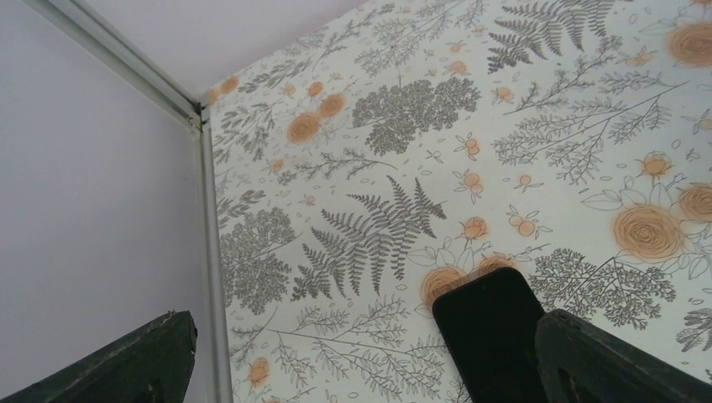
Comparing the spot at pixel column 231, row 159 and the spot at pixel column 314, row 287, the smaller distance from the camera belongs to the spot at pixel column 314, row 287.
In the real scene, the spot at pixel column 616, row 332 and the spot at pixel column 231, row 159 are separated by 39.9 cm, point to point.
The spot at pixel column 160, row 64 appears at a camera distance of 47.7 cm.
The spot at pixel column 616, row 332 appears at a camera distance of 23.6 cm.
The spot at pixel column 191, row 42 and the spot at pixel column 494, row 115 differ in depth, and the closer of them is the spot at pixel column 494, row 115.
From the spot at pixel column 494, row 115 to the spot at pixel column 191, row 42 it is 38.5 cm.
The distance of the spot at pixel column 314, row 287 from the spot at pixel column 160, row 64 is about 37.3 cm.
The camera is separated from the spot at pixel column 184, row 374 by 9.0 cm.
